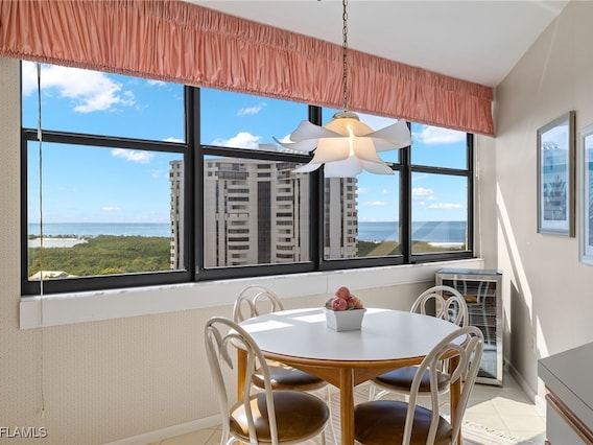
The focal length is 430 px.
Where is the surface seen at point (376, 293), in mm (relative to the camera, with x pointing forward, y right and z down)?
(3560, 664, 585)

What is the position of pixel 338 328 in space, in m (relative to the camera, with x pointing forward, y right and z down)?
(2.14, 0.21, 0.53)

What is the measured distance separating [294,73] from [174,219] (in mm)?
1306

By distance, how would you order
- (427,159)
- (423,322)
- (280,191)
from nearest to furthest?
(423,322) < (280,191) < (427,159)

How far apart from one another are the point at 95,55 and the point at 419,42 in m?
2.17

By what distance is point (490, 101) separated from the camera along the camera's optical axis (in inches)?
161

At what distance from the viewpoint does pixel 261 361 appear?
1676mm

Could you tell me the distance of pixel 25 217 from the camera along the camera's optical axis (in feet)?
7.81

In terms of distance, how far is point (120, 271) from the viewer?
2.68m

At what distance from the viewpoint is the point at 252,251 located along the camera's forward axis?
3165 millimetres

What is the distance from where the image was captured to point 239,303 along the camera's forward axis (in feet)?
8.43

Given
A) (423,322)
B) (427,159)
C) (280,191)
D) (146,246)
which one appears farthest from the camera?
(427,159)

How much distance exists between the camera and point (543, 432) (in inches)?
104

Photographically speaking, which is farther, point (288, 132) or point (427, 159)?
point (427, 159)

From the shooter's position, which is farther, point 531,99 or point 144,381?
point 531,99

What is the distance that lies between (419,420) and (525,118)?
2.63m

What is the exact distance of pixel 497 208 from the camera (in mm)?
4055

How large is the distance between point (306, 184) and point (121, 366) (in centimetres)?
181

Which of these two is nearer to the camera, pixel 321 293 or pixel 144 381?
pixel 144 381

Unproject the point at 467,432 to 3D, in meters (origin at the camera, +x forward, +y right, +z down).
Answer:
(2.65, 1.06, 1.31)

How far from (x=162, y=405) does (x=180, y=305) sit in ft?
1.98

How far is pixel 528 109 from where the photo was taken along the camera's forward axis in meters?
3.31

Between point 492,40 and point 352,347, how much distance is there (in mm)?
2513
